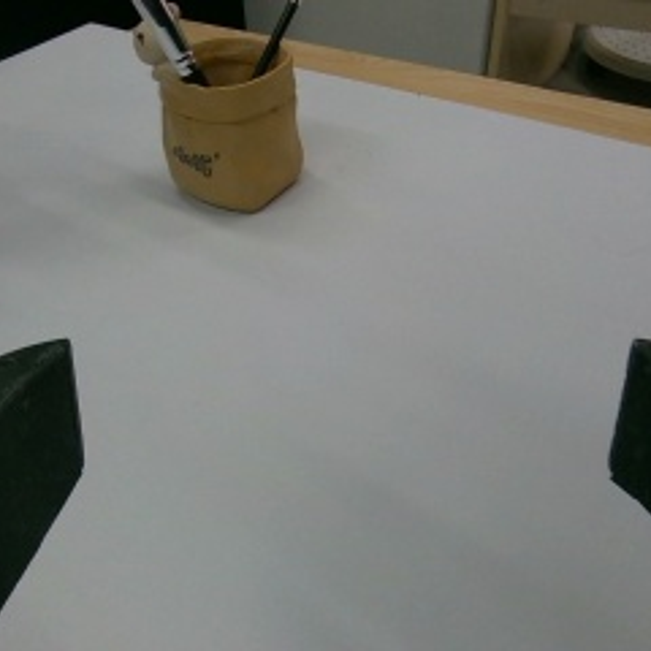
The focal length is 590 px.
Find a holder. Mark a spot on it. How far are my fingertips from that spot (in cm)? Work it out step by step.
Where the fingertips would meet: at (338, 359), depth: about 11.2 cm
Holder: at (229, 128), depth: about 31.4 cm
Ahead = object depth - fingertip depth = 31.4 - 11.2 = 20.2 cm
Right of the fingertips: about -4.2 cm
Down from the fingertips: about -11.1 cm
Total distance = sqrt(ahead^2 + right^2 + down^2) = sqrt(20.2^2 + (-4.2)^2 + (-11.1)^2) = 23.4 cm
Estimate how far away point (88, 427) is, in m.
0.249
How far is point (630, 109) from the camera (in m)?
0.438
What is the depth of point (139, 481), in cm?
22.8
